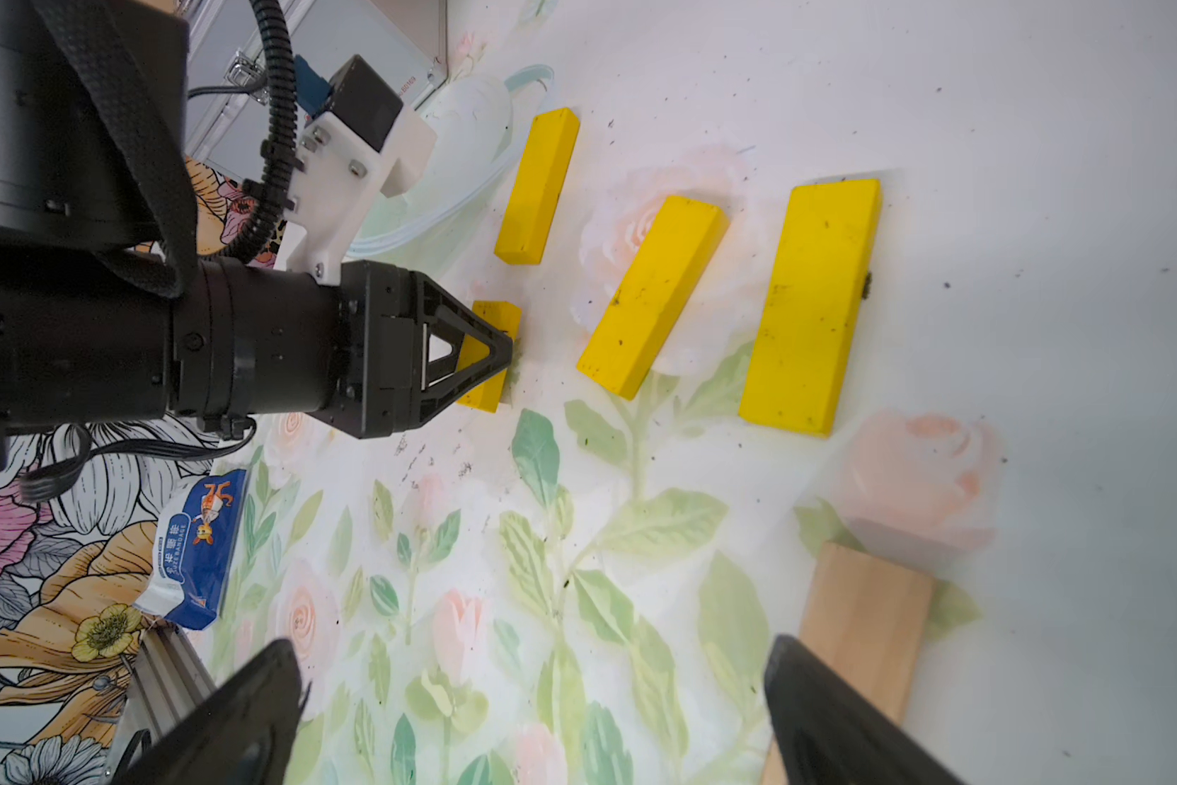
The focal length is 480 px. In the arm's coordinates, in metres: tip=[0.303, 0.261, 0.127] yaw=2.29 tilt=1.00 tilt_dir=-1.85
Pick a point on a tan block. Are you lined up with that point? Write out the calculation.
Tan block: at (856, 623)
Spot straight below the gripper: (734, 609)
Offset right in the picture ≈ 0.042 m
Offset up in the picture ≈ -0.001 m
Picture right, in the arm's axes = (cos(yaw), sin(yaw)) = (cos(2.29), sin(2.29)) = (-0.659, 0.752)
Picture up, in the arm's axes = (-sin(yaw), cos(yaw)) = (-0.752, -0.659)
Move = offset right · picture right + offset up · picture up = 0.042 · (-0.659, 0.752) + (-0.001) · (-0.752, -0.659) = (-0.027, 0.032) m
Goal = tip + move = (0.303, 0.261) + (-0.027, 0.032) = (0.276, 0.293) m
Distance to move = √((-0.027)² + 0.032²) = 0.042 m
Lined up (within 0.02 m)? 0.042 ≥ 0.02, so no
